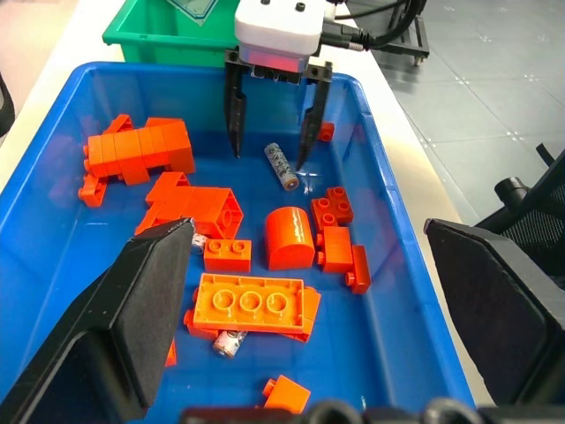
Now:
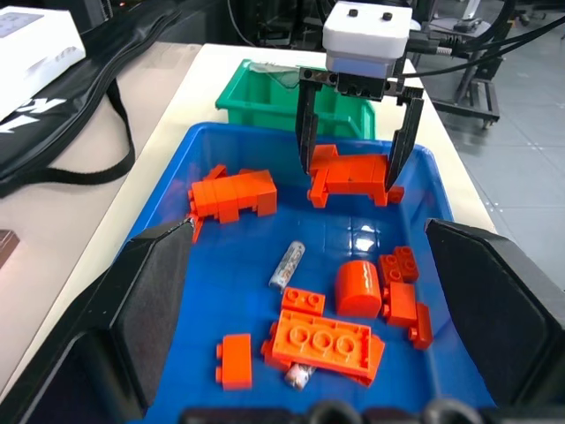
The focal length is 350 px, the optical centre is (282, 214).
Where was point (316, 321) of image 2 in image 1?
[242, 280]
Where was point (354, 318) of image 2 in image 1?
[287, 270]
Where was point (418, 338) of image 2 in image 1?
[356, 283]
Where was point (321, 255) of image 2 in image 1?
[247, 206]
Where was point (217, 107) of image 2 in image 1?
[106, 42]
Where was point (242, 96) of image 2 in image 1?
[140, 27]
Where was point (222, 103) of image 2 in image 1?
[112, 37]
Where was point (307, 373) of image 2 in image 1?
[237, 339]
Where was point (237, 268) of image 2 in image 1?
hidden
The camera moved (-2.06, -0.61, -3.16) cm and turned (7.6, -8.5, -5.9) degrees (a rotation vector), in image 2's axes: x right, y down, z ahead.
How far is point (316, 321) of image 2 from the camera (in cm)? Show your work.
Match in image 1: (242, 280)
Lens distortion: small
Without the rotation = (242, 280) rotated by (-7.6, 8.5, 5.9) degrees = (284, 327)
Shift in x = 284 − 316 = -32 px
Pixels from centre = 284 − 282 = 2 px
Depth = (focal length × move right − pixels from centre × move ahead) ÷ shift = (350 × (-2.06) − 2 × (-3.16)) ÷ (-32) = (-721 − (-6.32)) ÷ (-32) = -714.68 ÷ (-32) = 22.3 cm
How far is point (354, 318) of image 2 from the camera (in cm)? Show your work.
Match in image 1: (287, 270)
Lens distortion: small
Without the rotation = (287, 270) rotated by (-7.6, 8.5, 5.9) degrees = (332, 323)
Shift in x = 332 − 354 = -22 px
Pixels from centre = 332 − 282 = 50 px
Depth = (focal length × move right − pixels from centre × move ahead) ÷ shift = (350 × (-2.06) − 50 × (-3.16)) ÷ (-22) = (-721 − (-158)) ÷ (-22) = -563 ÷ (-22) = 25.6 cm
